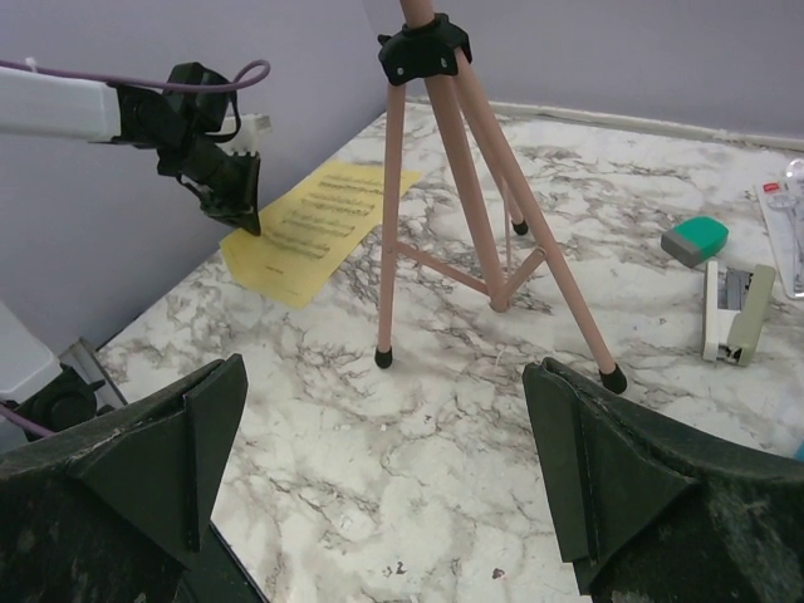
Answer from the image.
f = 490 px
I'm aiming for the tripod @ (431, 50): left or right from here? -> Going by the photo, right.
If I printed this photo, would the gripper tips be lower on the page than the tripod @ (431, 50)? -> Yes.
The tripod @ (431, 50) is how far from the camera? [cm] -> The camera is 31.3 centimeters from the tripod @ (431, 50).
